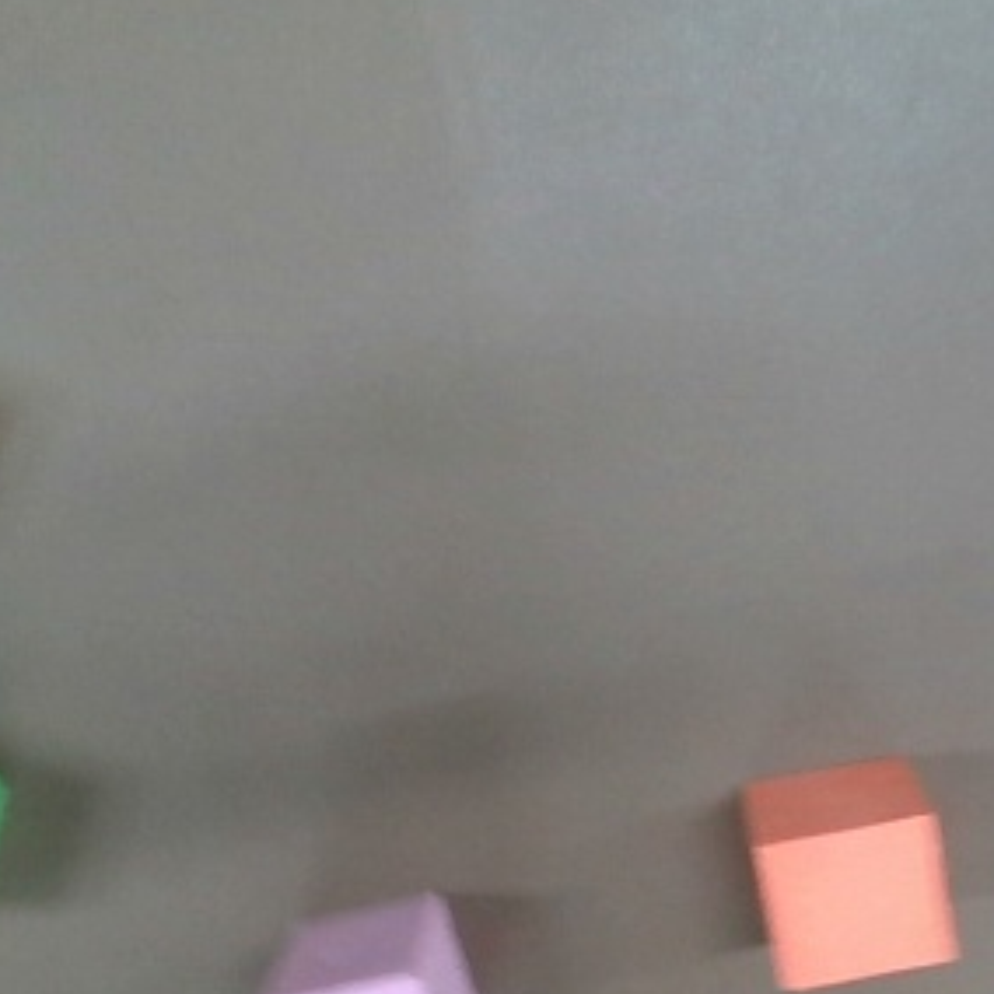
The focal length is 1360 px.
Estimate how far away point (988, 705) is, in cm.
52.6
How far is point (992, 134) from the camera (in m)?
0.461
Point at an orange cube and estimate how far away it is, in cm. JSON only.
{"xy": [845, 841], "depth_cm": 47.7}
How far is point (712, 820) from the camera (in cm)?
53.6
